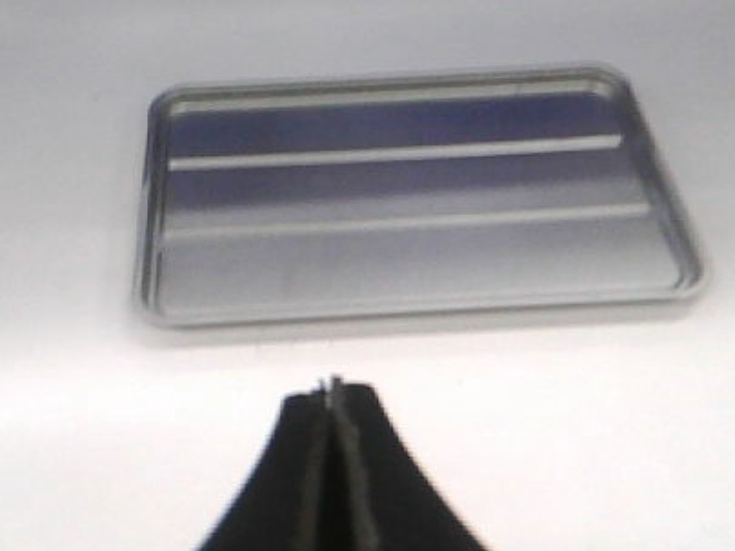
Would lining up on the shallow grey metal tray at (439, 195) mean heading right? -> Yes
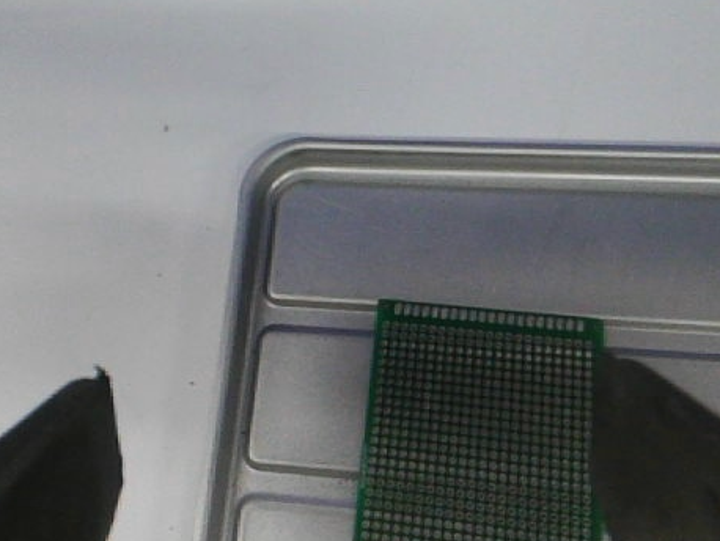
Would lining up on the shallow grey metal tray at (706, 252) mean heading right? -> Yes
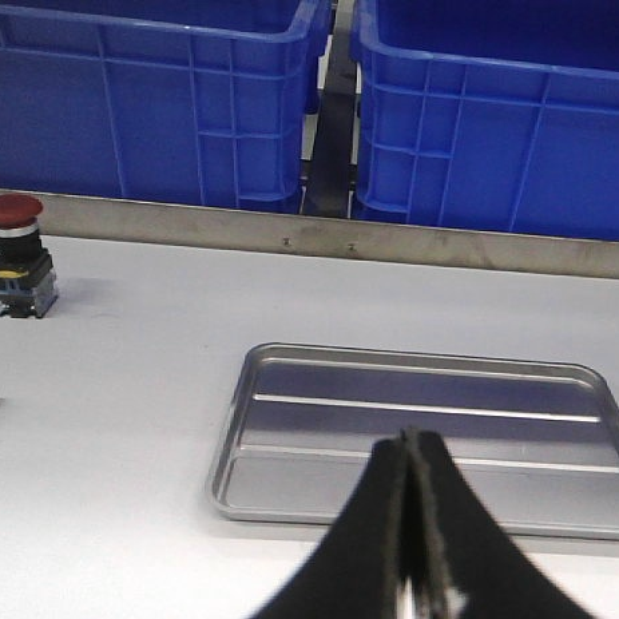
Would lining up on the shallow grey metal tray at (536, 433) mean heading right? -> Yes
